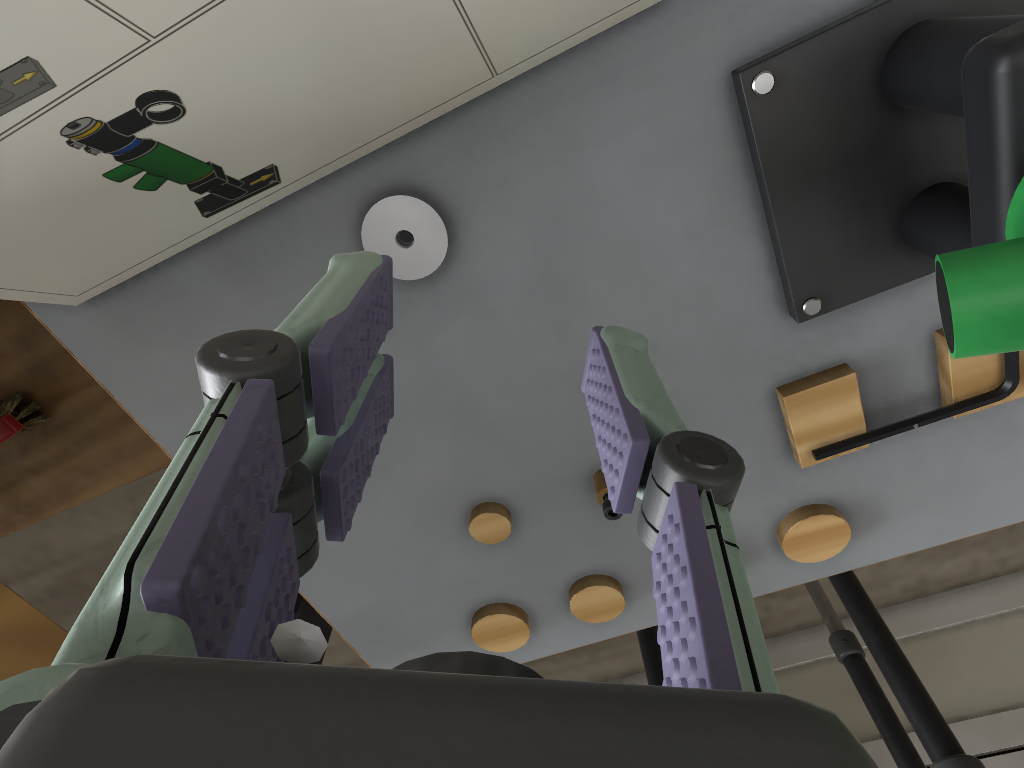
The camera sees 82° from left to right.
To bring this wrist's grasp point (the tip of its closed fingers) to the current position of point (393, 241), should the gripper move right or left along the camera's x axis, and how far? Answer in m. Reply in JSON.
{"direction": "left", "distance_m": 0.044}

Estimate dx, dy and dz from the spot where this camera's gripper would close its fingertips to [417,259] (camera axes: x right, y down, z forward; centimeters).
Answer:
(-3.5, -5.3, 11.7)

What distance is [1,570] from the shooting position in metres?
1.477

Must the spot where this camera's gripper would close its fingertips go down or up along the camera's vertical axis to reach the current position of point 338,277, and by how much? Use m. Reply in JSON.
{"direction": "up", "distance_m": 0.022}

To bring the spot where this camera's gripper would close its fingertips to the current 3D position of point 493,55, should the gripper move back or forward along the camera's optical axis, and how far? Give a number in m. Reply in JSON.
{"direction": "forward", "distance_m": 0.065}

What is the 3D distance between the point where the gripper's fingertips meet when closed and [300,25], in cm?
10.7

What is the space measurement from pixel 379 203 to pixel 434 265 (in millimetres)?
33

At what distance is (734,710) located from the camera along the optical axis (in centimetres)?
2.2

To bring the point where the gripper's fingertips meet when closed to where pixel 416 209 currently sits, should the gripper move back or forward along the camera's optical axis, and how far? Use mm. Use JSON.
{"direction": "forward", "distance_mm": 106}

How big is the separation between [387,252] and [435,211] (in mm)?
28

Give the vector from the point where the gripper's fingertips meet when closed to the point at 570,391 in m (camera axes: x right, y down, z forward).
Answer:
(0.035, 0.004, 0.159)

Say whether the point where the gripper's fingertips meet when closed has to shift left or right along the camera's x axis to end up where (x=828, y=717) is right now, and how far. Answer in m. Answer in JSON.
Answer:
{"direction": "right", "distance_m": 0.018}

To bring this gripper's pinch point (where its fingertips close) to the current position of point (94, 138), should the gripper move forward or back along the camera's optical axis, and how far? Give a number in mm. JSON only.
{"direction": "forward", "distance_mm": 31}

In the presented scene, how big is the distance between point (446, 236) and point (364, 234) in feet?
0.112

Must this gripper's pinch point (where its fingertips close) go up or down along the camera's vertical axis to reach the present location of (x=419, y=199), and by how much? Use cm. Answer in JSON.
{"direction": "up", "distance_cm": 7.5}

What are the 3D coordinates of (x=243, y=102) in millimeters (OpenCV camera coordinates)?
(-79, -83, 173)

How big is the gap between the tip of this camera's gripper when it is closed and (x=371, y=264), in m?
0.036

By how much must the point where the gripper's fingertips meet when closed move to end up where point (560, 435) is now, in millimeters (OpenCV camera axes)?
(31, 27, 173)

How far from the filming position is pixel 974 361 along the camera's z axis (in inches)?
10.68

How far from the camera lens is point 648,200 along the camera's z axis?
24.4 centimetres
